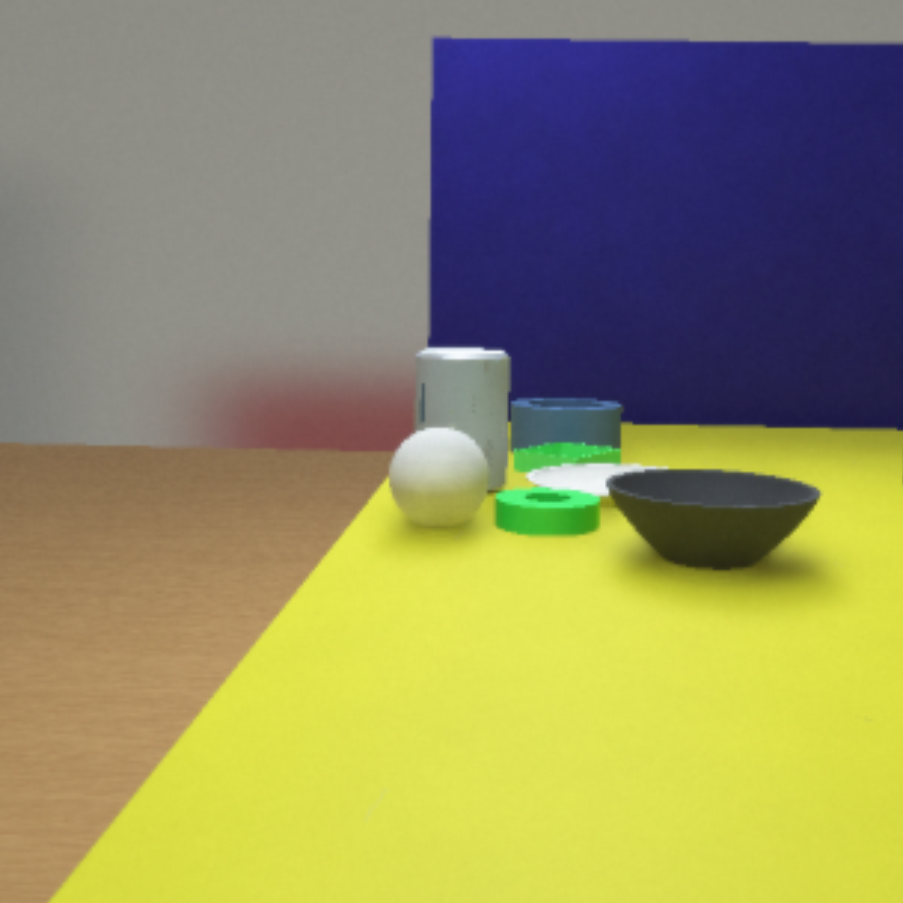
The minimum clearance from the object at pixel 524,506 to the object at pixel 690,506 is 3 cm.
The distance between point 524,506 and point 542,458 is 23 cm.
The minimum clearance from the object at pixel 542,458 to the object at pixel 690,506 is 21 cm.
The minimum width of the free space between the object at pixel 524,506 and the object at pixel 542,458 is 15 cm.
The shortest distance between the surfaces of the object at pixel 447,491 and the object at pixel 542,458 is 19 cm.
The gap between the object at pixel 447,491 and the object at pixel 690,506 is 8 cm.
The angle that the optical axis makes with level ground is 9°.
